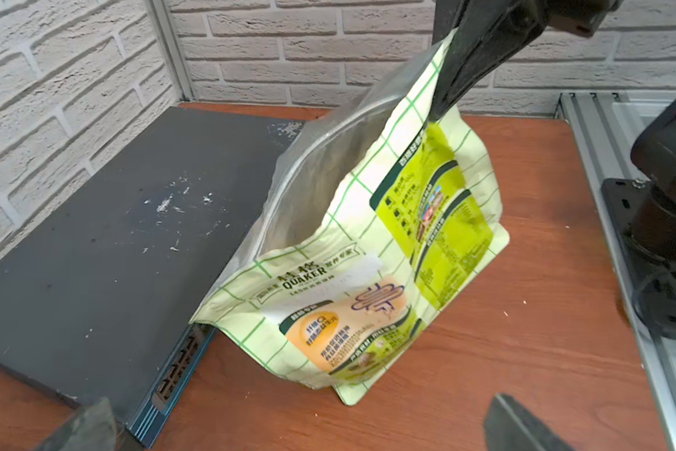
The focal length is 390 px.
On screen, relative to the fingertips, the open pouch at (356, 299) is higher.
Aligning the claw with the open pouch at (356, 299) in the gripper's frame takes 3.2 centimeters right and 6.9 centimeters down.
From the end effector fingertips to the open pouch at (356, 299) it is 13.7 centimeters.
